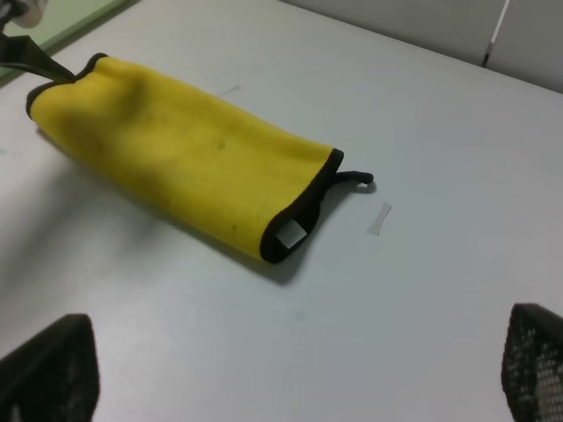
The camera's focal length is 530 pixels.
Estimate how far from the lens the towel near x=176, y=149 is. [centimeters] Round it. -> 48 centimeters
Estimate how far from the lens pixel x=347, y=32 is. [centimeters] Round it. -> 66 centimeters
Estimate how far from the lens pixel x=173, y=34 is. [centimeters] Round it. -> 64 centimeters
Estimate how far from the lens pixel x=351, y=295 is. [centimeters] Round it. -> 40 centimeters
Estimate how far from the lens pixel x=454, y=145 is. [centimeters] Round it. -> 53 centimeters
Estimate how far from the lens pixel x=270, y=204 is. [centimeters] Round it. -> 43 centimeters
